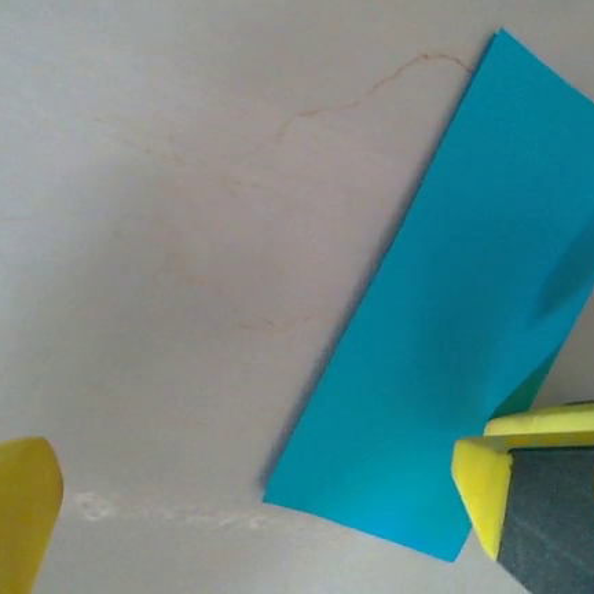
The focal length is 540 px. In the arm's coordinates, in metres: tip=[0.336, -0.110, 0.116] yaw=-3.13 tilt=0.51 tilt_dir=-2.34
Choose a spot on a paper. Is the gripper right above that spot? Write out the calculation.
Paper: at (535, 180)
Where the gripper would land: (221, 340)
Error right in the image ≈ 0.130 m
Error up in the image ≈ 0.055 m
Image right, in the arm's axes = (cos(yaw), sin(yaw)) = (cos(-3.13), sin(-3.13)) = (-1.000, -0.012)
Image up, in the arm's axes = (-sin(yaw), cos(yaw)) = (0.012, -1.000)
Move = error right * image right + error up * image up = 0.130 * (-1.000, -0.012) + 0.055 * (0.012, -1.000) = (-0.129, -0.057) m
Target = tip + move = (0.336, -0.110) + (-0.129, -0.057) = (0.207, -0.167) m
Distance to move = sqrt((-0.129)^2 + (-0.057)^2) = 0.141 m
Lined up (within 0.02 m)? 0.141 >= 0.02, so no
